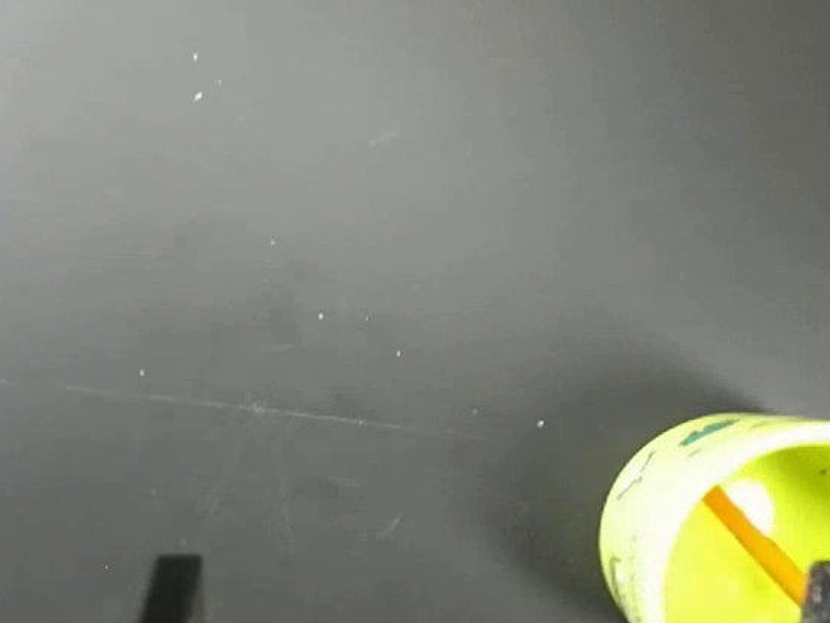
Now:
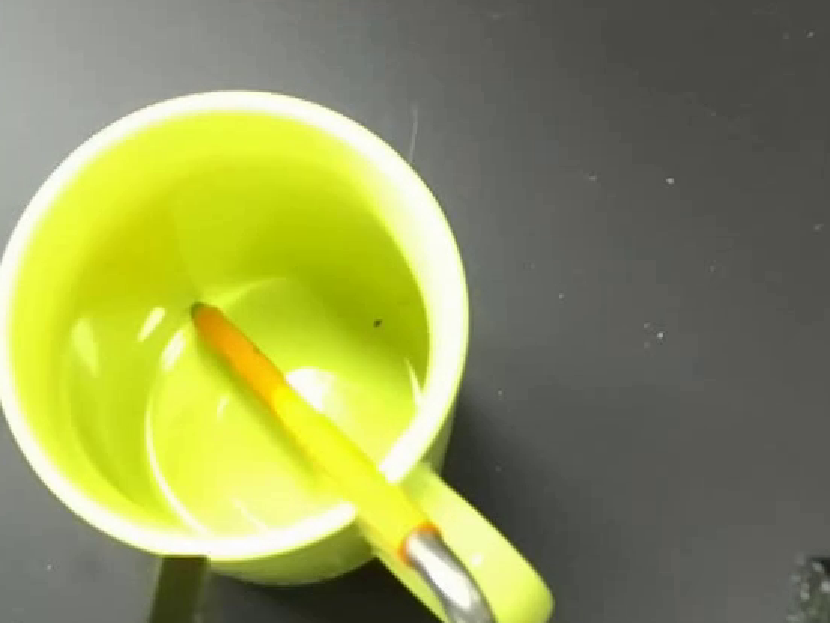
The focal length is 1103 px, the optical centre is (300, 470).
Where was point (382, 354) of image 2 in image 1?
[819, 499]
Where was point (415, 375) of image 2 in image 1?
out of view
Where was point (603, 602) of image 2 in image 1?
out of view
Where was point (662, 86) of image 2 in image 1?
out of view
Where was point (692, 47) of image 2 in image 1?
out of view
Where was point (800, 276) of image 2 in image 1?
out of view
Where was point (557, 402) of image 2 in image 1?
out of view
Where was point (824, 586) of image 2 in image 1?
on the gripper
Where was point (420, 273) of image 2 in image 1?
out of view
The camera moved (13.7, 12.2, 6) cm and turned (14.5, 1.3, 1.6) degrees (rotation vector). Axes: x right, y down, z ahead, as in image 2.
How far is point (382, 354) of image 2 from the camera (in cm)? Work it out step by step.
Same point in image 1: (819, 499)
Lens distortion: small
Without the rotation = (819, 499) rotated by (-14.5, -1.3, -1.6) degrees = (812, 770)
Disparity in x = 812 - 382 = 430 px
Pixels from centre = 812 - 300 = 512 px
Depth = (focal length * move right - pixels from centre * move ahead) / disparity = (1103 * 13.7 - 512 * 6) / 430 = (15111.1 - 3072) / 430 = 12039.1 / 430 = 28.0 cm
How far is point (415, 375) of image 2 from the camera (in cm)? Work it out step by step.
Same point in image 1: out of view, so can't triangulate
Estimated depth: about 27.5 cm
